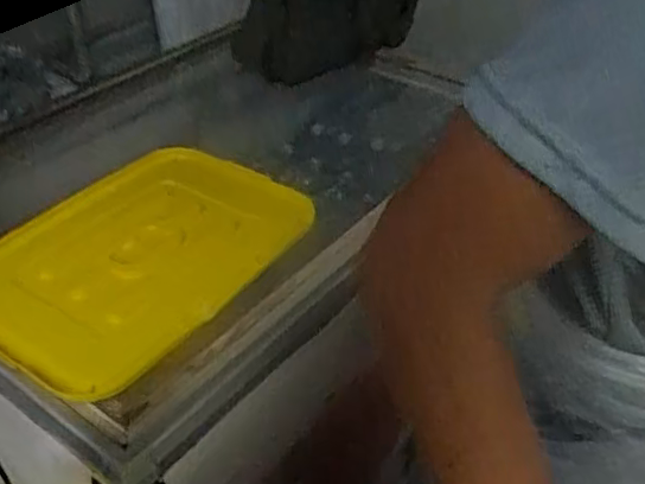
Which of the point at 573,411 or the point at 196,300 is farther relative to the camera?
the point at 196,300

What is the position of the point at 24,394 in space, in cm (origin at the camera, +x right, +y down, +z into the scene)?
(-29.7, 15.2, 67.4)

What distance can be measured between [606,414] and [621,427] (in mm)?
18

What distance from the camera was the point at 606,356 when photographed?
46.2 cm

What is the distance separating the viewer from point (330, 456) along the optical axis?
0.903 metres

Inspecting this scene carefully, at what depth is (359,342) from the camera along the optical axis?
32.81 inches

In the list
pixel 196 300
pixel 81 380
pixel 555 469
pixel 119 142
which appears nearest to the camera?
pixel 555 469

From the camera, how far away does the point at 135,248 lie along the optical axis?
830 millimetres

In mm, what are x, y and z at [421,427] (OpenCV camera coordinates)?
(131, 246, 886)

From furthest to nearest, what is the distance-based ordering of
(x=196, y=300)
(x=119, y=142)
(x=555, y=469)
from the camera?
1. (x=119, y=142)
2. (x=196, y=300)
3. (x=555, y=469)

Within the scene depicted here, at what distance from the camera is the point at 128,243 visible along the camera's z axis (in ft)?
2.749

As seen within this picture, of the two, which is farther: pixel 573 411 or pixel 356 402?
pixel 356 402

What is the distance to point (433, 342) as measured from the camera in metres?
0.832

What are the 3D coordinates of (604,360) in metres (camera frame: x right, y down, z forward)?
(0.196, 0.082, 0.464)

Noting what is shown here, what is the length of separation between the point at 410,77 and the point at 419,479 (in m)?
0.683

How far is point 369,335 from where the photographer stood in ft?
2.718

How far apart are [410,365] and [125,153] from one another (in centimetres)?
75.8

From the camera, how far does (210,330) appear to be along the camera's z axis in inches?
29.11

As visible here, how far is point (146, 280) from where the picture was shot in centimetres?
78.5

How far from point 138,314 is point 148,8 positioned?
1.066 m

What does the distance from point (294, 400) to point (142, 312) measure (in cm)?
22.9

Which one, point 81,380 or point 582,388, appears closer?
point 582,388

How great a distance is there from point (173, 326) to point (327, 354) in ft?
0.651
